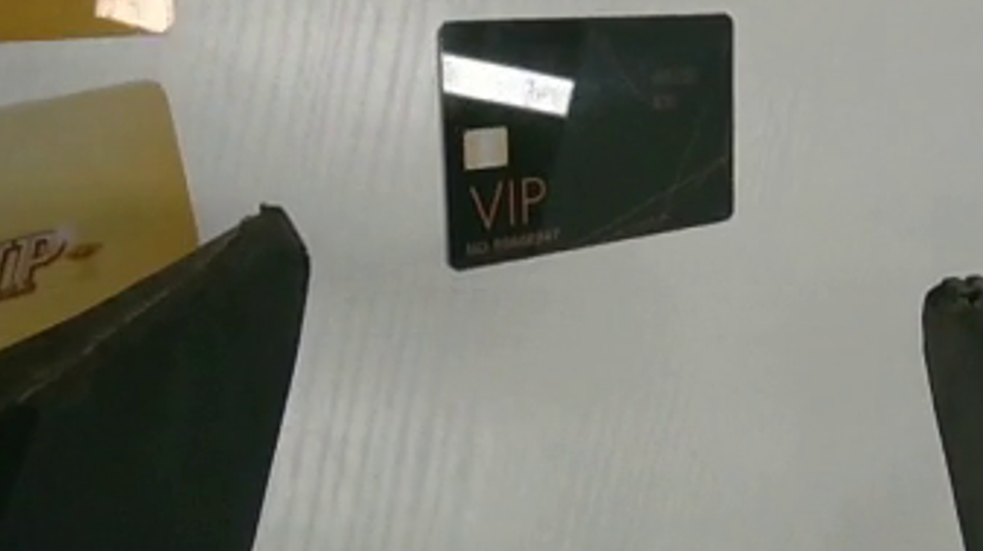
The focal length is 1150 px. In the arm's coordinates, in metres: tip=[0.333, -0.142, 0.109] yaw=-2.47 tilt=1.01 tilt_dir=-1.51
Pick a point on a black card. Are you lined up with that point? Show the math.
Black card: pixel (587, 138)
Spot straight below the gripper: (287, 219)
Gap right in the picture ~ 0.073 m
Gap up in the picture ~ 0.011 m
Picture right, in the arm's axes = (cos(yaw), sin(yaw)) = (cos(-2.47), sin(-2.47)) = (-0.783, -0.622)
Picture up, in the arm's axes = (-sin(yaw), cos(yaw)) = (0.622, -0.783)
Move = gap right * picture right + gap up * picture up = 0.073 * (-0.783, -0.622) + 0.011 * (0.622, -0.783) = (-0.050, -0.054) m
Goal = tip + move = (0.333, -0.142) + (-0.050, -0.054) = (0.283, -0.196) m
Distance to move = sqrt((-0.050)**2 + (-0.054)**2) = 0.074 m
Lined up (within 0.02 m)? 0.074 >= 0.02, so no
